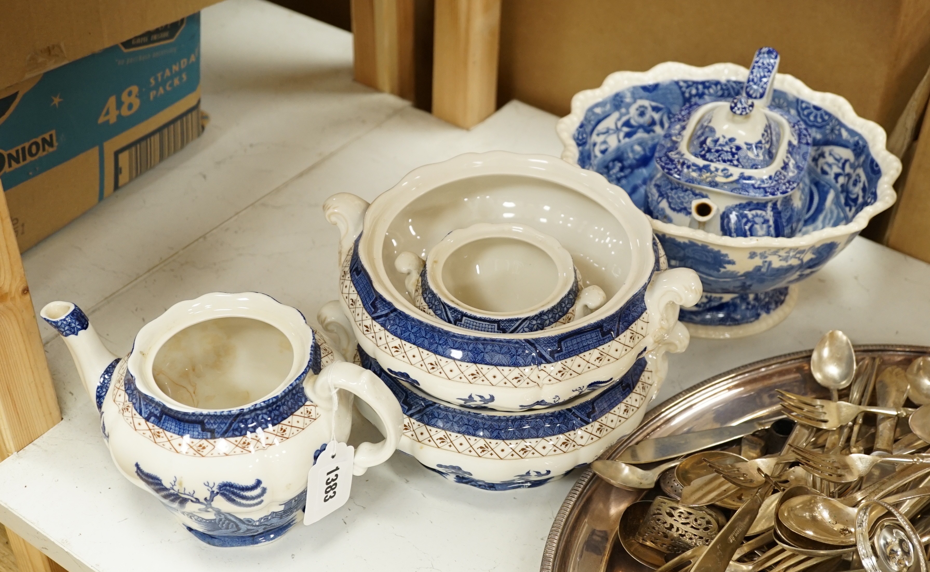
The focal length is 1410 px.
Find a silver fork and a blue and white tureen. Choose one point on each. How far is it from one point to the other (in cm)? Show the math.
Silver fork: at (829, 410), depth ≈ 105.0 cm
Blue and white tureen: at (508, 355), depth ≈ 94.1 cm
Difference across the image ≈ 24.6 cm
Depth difference = 105.0 - 94.1 = 10.9 cm
Total distance = √(difference across the image² + depth difference²) = √(24.6² + 10.9²) = 26.9 cm
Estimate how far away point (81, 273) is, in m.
1.230
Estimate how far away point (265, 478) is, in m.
0.926
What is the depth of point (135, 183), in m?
1.349
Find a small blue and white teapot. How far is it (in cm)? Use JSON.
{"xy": [225, 409], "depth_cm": 92.6}
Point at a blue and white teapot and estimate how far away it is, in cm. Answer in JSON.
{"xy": [734, 163], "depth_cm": 111.3}
